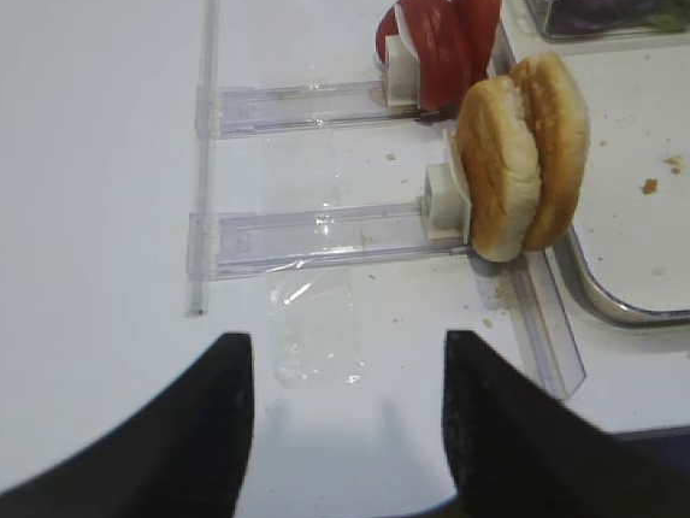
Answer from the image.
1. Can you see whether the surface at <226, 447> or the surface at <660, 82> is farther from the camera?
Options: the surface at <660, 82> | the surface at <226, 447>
the surface at <660, 82>
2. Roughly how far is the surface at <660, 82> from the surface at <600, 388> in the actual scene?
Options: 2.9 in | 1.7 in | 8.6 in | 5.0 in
8.6 in
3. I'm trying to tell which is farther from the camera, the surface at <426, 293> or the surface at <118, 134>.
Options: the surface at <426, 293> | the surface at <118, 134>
the surface at <118, 134>
